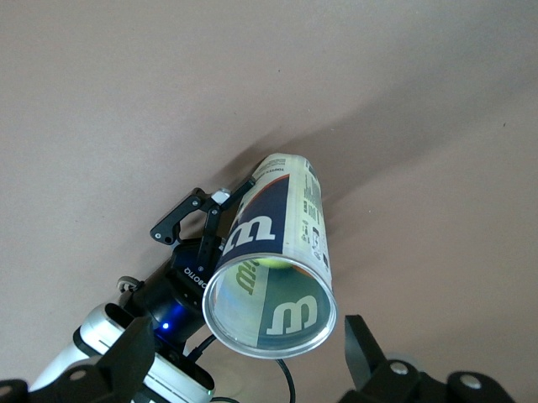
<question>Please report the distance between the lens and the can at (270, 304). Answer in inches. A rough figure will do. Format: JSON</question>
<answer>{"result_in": 9}</answer>
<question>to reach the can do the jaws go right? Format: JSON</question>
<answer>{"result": true}</answer>
